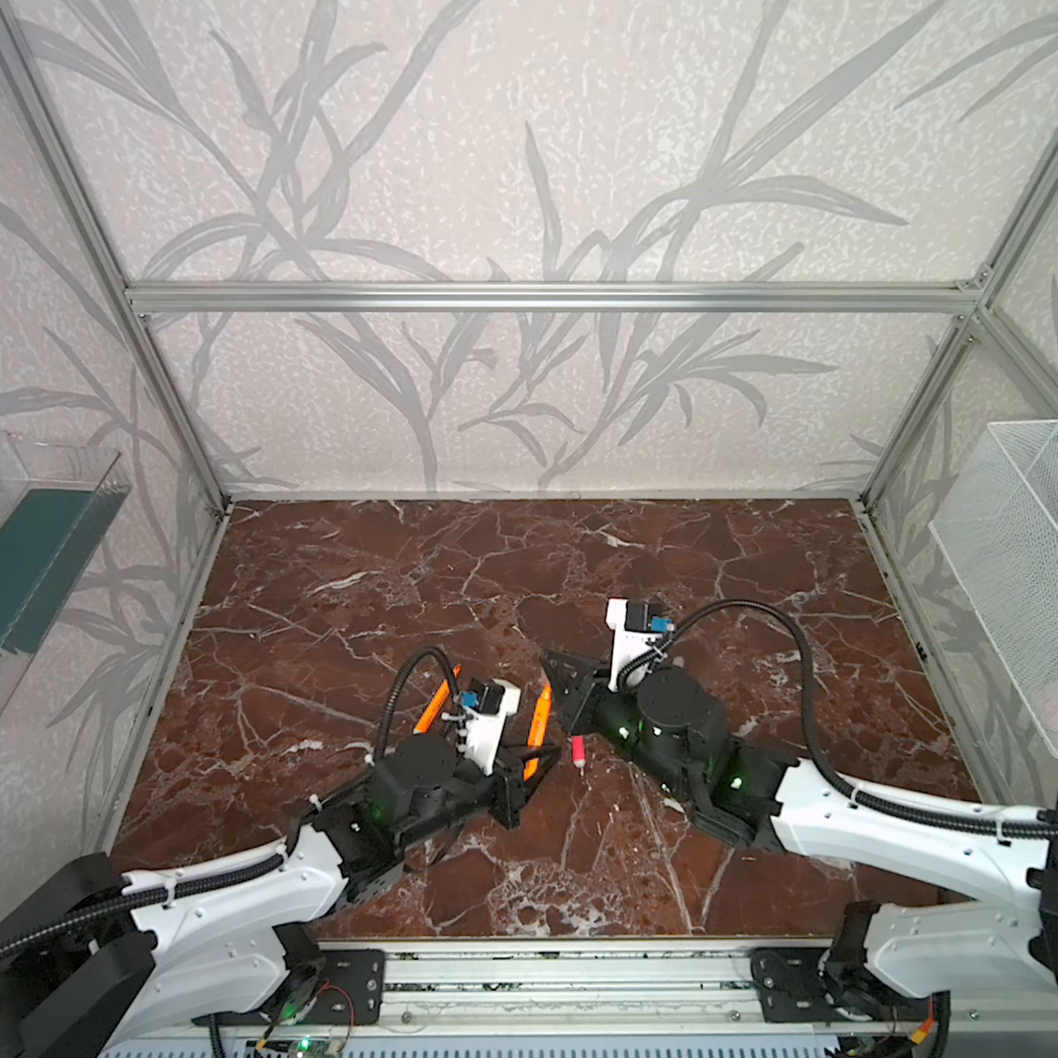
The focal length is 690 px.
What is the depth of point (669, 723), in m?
0.563
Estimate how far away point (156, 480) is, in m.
1.090
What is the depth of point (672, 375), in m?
1.095
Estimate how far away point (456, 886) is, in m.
0.827
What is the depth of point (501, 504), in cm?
123.0
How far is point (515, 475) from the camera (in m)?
1.253
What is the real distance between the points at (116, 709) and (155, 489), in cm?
34.3
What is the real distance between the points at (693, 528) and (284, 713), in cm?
73.1
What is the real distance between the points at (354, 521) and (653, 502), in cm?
53.5
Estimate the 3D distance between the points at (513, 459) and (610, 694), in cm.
63.9
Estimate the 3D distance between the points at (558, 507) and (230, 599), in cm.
57.0
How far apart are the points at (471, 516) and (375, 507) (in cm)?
17.4
